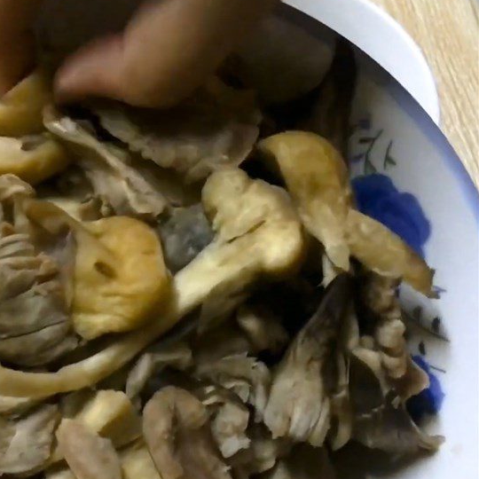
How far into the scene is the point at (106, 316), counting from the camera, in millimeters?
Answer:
The depth is 362 mm.
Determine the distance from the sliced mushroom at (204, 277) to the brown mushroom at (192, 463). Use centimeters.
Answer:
Around 5.3 cm.
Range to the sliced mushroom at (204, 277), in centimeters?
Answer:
It's 37.2 cm away.
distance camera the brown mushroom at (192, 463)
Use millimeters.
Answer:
Looks like 358 mm.
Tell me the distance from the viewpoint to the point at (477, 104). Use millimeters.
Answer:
517 mm from the camera.
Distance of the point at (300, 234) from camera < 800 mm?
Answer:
Yep.
